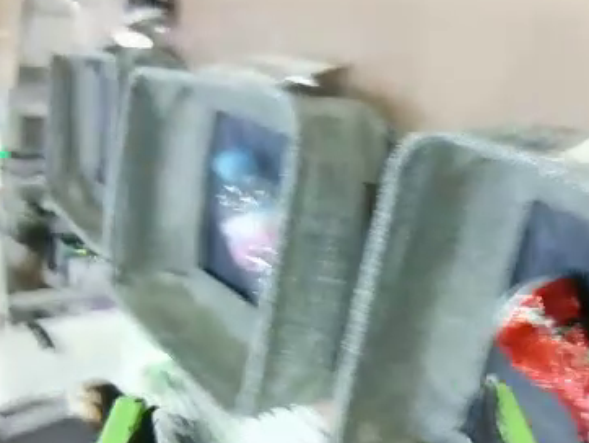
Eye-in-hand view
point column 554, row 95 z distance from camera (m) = 0.301
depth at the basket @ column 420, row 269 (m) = 0.337
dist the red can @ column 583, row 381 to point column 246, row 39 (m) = 0.408
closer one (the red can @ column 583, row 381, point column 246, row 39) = red can @ column 583, row 381
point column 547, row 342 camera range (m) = 0.266
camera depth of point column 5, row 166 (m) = 1.942
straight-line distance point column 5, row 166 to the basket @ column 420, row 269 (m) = 1.964
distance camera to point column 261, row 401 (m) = 0.368
